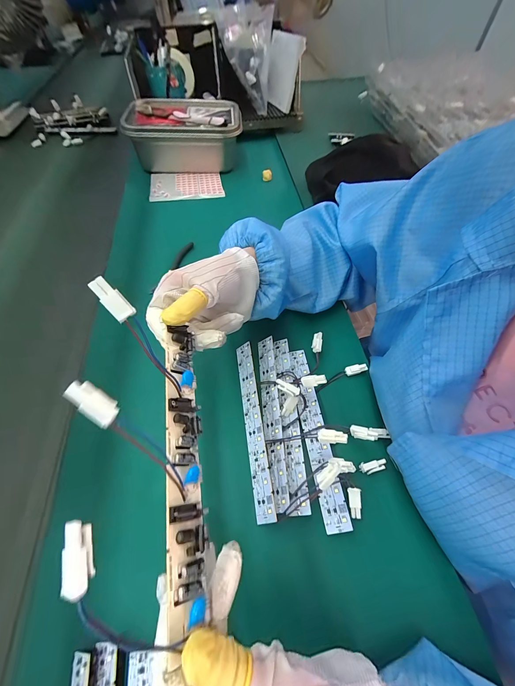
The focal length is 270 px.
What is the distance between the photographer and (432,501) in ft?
0.677

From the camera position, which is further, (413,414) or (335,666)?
(413,414)

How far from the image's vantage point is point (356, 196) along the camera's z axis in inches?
13.97

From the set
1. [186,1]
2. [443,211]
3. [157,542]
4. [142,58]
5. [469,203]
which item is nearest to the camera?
[469,203]

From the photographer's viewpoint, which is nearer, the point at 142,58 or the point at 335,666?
the point at 335,666

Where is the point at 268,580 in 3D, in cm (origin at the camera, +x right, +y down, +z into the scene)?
(1.1, 22.4, 25.1)

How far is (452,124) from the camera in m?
0.575

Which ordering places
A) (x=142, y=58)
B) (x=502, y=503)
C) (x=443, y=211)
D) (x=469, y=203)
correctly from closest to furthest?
1. (x=502, y=503)
2. (x=469, y=203)
3. (x=443, y=211)
4. (x=142, y=58)

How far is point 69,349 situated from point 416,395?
49.8cm

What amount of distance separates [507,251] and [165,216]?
23.23 inches

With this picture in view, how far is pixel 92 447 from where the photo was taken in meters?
0.313

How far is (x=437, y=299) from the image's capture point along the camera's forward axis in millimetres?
197

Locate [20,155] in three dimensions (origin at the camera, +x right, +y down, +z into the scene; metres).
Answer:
(-0.565, -0.448, 0.636)

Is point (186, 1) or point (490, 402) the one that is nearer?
point (490, 402)

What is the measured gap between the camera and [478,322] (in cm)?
19.0

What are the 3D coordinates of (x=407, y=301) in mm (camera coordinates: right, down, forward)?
(173, -48, 309)

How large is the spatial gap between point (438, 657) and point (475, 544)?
0.262 ft

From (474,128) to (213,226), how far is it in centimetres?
60.9

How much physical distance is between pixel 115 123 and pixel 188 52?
28.8 centimetres

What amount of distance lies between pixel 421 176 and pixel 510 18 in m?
1.975

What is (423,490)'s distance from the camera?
211 millimetres

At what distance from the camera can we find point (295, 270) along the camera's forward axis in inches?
12.12

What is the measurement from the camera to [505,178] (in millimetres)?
197
